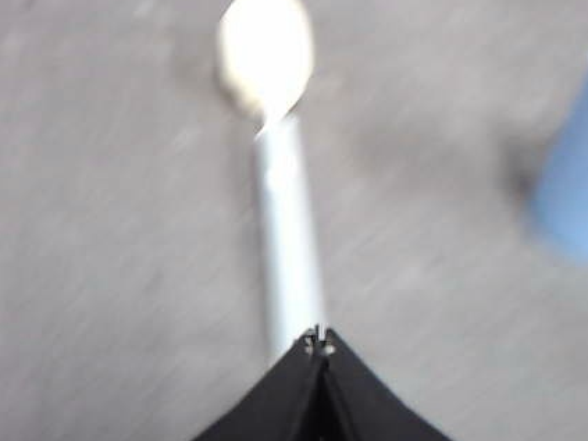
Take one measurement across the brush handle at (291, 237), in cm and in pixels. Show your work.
Physical size ≈ 2.7 cm
Opposite edges: (263, 240), (313, 235)
Apparent size = sqrt((313 - 263)^2 + (240 - 235)^2) = 50 px
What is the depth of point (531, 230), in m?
0.379
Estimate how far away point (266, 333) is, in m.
0.281
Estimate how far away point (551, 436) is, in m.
0.279
